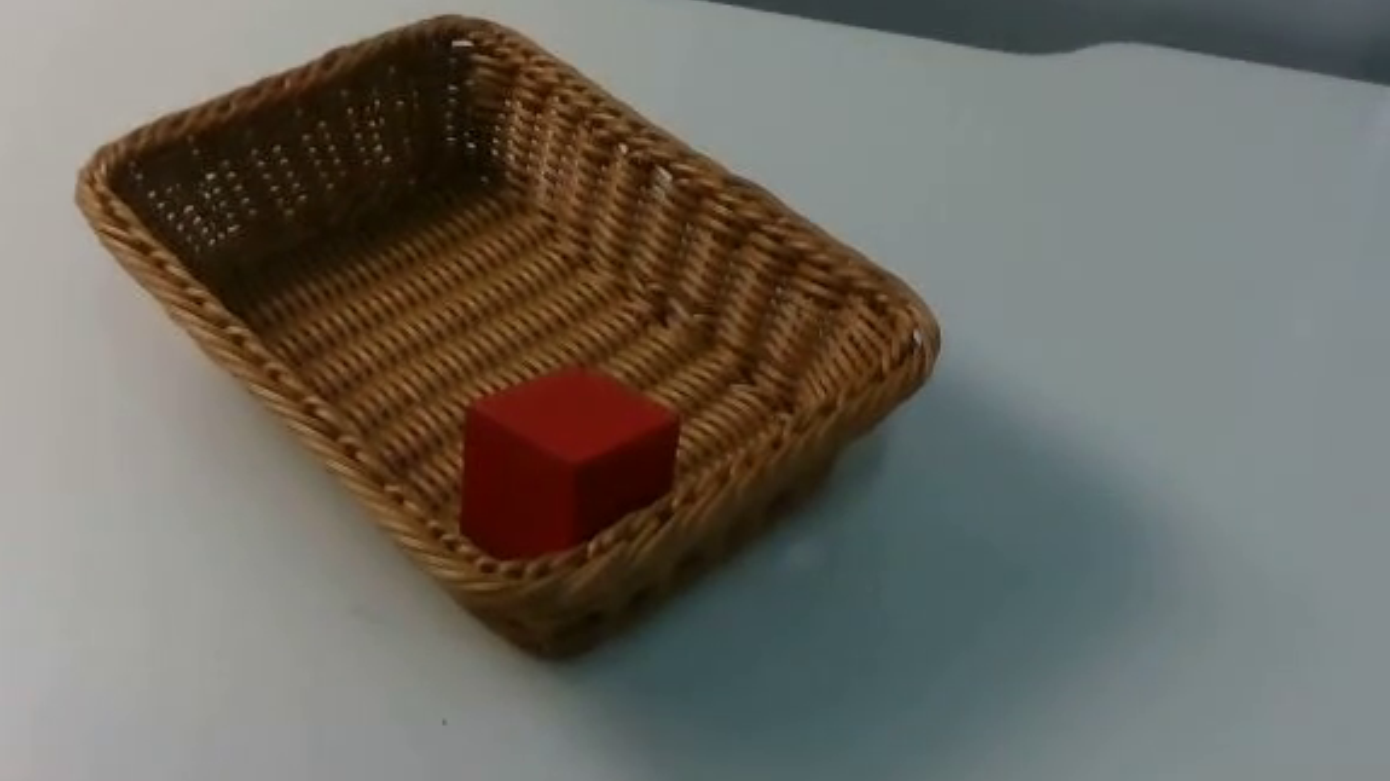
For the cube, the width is 0.07 m.
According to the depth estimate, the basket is 0.49 m from the camera.
